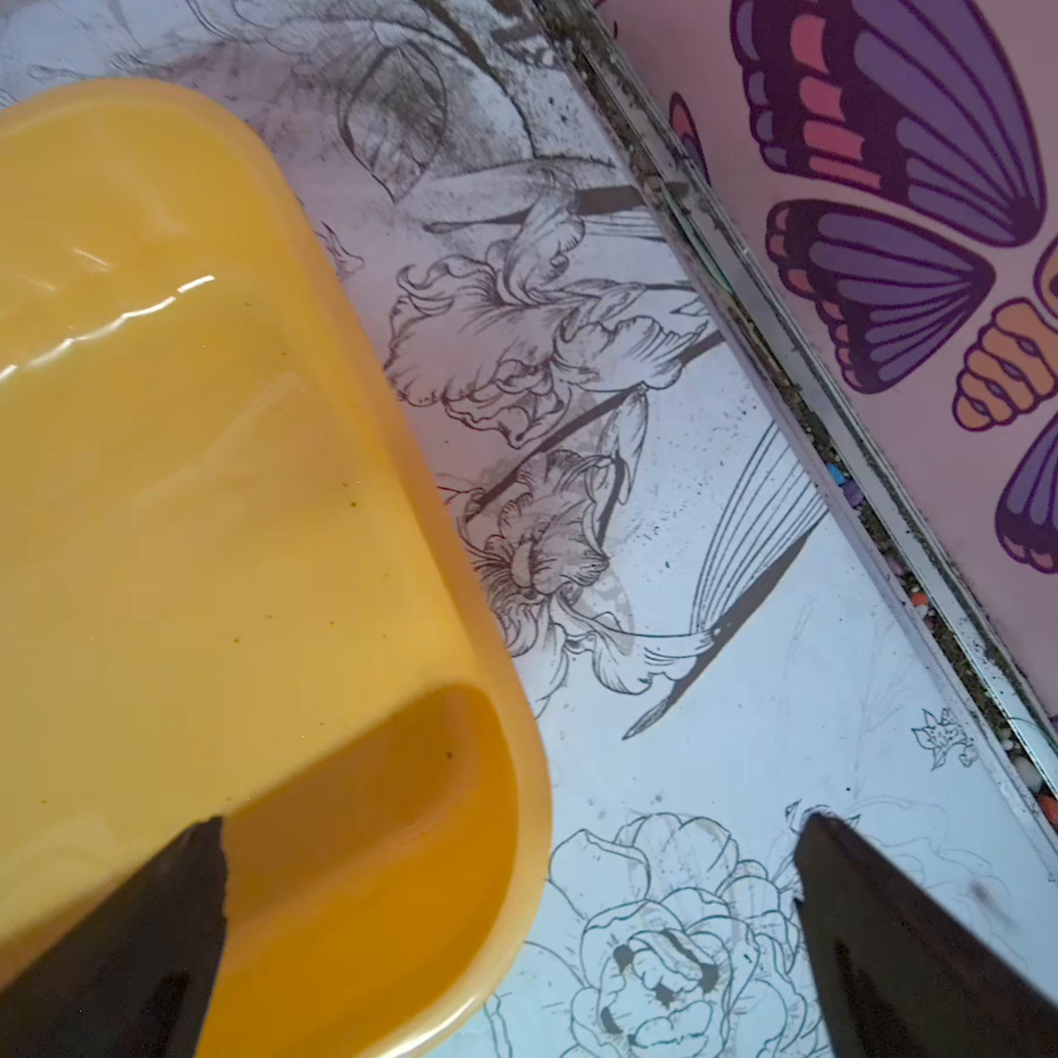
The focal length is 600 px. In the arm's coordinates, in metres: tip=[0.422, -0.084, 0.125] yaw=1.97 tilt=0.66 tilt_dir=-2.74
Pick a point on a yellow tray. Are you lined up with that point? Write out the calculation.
Yellow tray: at (82, 597)
Going straight down, the gripper lands at: (515, 792)
Gap right in the picture: about -0.153 m
Gap up in the picture: about 0.045 m
Picture right, in the arm's axes = (cos(yaw), sin(yaw)) = (cos(1.97), sin(1.97)) = (-0.389, 0.921)
Picture up, in the arm's axes = (-sin(yaw), cos(yaw)) = (-0.921, -0.389)
Move = gap right * picture right + gap up * picture up = -0.153 * (-0.389, 0.921) + 0.045 * (-0.921, -0.389) = (0.018, -0.158) m
Goal = tip + move = (0.422, -0.084) + (0.018, -0.158) = (0.440, -0.242) m
Length of the move = sqrt(0.018^2 + (-0.158)^2) = 0.159 m
Lined up (within 0.02 m)? 0.159 >= 0.02, so no
